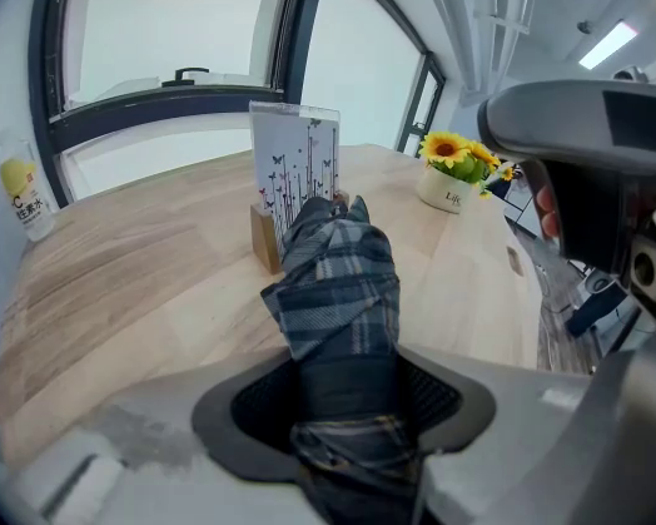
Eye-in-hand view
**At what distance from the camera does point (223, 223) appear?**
22.8 centimeters

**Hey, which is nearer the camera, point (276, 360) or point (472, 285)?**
point (276, 360)

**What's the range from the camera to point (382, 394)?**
8.0 centimeters

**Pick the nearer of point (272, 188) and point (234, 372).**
point (234, 372)

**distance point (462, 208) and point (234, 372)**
50.9 centimeters

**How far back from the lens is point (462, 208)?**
38.2 centimeters

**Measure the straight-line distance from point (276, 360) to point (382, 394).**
5.4 centimeters

